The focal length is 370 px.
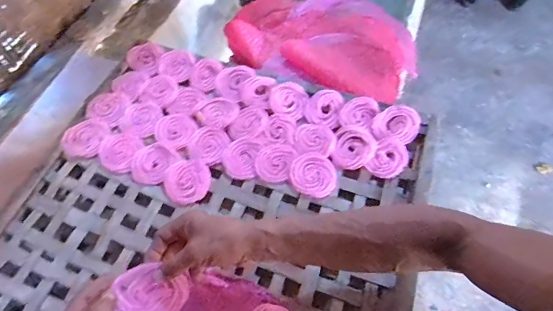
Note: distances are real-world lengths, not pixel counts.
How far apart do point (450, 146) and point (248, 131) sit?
131.5cm

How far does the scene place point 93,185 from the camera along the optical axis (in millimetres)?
601

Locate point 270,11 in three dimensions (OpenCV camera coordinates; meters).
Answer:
(-0.020, -0.477, 1.234)

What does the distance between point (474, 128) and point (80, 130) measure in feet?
5.28

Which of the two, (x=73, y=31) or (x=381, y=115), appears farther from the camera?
(x=73, y=31)

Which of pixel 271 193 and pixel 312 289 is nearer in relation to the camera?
pixel 312 289

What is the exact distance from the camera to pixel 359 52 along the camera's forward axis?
3.495 feet

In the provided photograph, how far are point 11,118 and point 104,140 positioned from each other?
1.040 ft

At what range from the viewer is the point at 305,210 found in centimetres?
57.5

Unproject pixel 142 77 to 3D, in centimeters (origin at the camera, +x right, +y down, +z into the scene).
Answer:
(-25.3, -14.6, 70.9)

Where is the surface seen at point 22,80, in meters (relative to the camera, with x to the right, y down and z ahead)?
(-0.573, -0.169, 0.854)

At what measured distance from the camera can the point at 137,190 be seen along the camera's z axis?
1.946 feet

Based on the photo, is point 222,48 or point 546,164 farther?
point 546,164

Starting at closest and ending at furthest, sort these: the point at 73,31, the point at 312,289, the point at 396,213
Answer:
the point at 396,213 < the point at 312,289 < the point at 73,31

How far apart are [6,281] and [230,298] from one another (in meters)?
0.32

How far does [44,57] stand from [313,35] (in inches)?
27.61

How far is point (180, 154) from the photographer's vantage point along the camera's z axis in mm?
620

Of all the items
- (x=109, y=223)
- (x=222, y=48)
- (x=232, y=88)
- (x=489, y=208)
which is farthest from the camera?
(x=489, y=208)

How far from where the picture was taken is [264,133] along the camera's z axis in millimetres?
627

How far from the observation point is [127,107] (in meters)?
0.67

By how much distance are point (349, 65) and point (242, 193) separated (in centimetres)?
61.1

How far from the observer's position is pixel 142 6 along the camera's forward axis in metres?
1.13

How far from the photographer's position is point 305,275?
50.9cm
